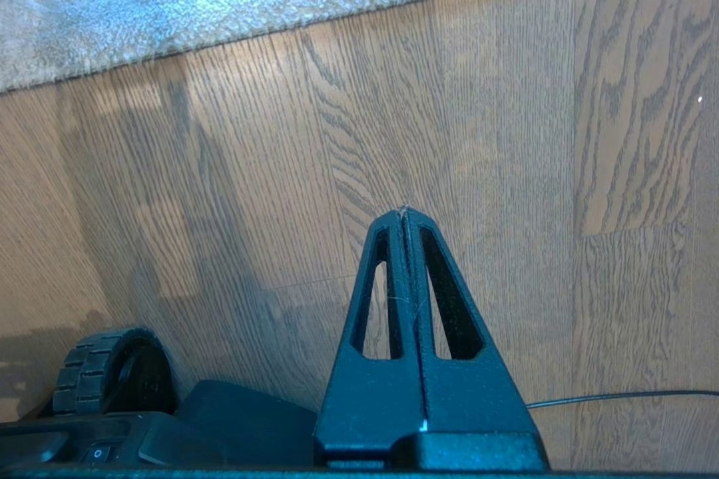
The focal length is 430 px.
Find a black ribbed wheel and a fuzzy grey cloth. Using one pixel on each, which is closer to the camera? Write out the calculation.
Black ribbed wheel: at (116, 371), depth: about 46.2 cm
Fuzzy grey cloth: at (18, 44), depth: about 39.8 cm
Compare the depths: 39.8 < 46.2
Closer to the camera: fuzzy grey cloth
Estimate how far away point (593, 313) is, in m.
0.519
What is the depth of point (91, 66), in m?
0.409
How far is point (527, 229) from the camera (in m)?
0.476
